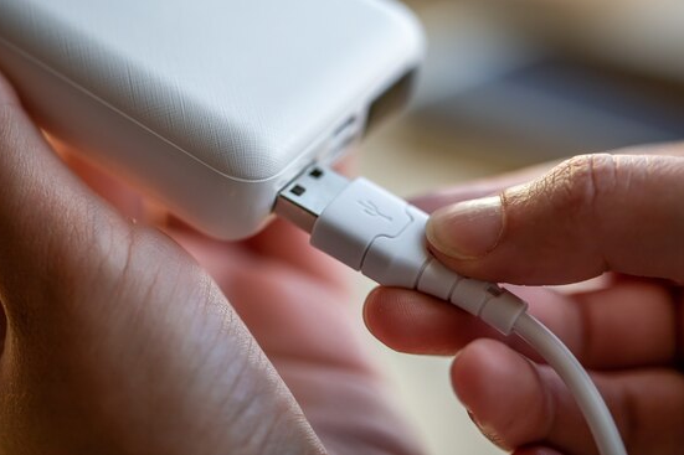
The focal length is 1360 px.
How far is the cable strain relief @ 503,311 from where the picture was taken? Roughly is fine. Say it as you would aloud.
Answer:
Twenty-three centimetres.
is the usb connector @ 385,241 thinner than 3 centimetres across
Answer:
Yes.
